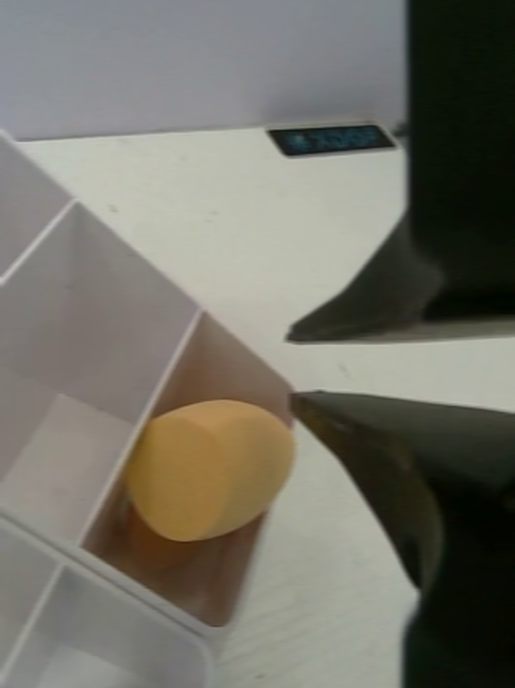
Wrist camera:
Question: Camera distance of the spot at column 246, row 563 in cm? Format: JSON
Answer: {"estimate_cm": 17.9}

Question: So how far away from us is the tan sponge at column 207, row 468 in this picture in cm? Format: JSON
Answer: {"estimate_cm": 17.5}

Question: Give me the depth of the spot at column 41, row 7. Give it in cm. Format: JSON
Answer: {"estimate_cm": 31.1}

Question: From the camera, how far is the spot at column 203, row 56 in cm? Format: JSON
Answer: {"estimate_cm": 38.4}

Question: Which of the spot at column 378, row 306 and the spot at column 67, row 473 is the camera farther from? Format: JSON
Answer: {"estimate": "spot at column 67, row 473"}

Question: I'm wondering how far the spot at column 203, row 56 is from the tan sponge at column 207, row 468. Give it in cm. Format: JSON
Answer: {"estimate_cm": 30.6}

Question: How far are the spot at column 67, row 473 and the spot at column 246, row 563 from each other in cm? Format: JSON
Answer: {"estimate_cm": 10.4}

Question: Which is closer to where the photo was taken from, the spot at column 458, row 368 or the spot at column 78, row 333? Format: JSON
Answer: {"estimate": "spot at column 78, row 333"}

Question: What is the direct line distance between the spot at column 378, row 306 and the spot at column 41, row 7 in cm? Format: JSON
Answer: {"estimate_cm": 31.1}

